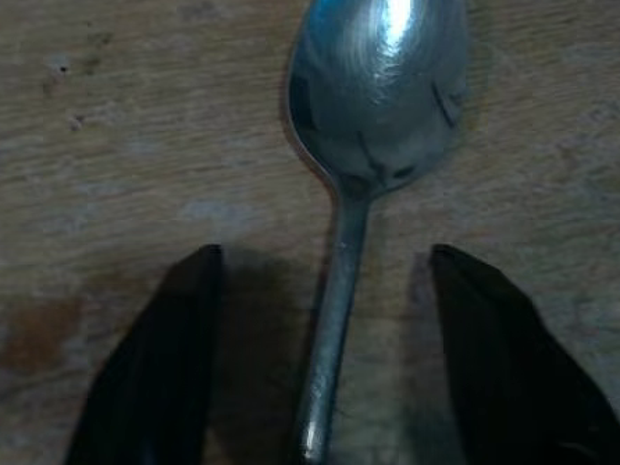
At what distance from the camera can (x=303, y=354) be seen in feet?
0.326

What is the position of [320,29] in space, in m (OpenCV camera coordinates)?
(0.002, -0.041, 0.112)

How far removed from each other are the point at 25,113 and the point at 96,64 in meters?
0.018

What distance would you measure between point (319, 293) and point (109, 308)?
0.039 metres

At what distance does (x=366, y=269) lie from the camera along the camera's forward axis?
4.37 inches

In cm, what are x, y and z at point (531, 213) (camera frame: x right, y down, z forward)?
(5.0, -0.4, 13.0)

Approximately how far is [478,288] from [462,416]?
2.0 cm

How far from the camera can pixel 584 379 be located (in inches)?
3.07

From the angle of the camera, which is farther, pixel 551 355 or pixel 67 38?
pixel 67 38

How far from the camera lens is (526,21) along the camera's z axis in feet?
0.524

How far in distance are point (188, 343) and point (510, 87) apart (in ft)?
0.344

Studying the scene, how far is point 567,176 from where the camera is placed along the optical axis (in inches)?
5.37

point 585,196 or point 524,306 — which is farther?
point 585,196

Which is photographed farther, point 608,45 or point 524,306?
point 608,45

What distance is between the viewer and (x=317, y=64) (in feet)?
0.355

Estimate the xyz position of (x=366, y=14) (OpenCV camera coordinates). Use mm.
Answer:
(11, -44, 111)

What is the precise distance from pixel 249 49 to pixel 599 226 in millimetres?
86

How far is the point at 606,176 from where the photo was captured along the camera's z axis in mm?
122

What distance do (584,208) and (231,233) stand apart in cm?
7.4

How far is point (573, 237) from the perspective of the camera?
12.5 centimetres

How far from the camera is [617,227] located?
119mm
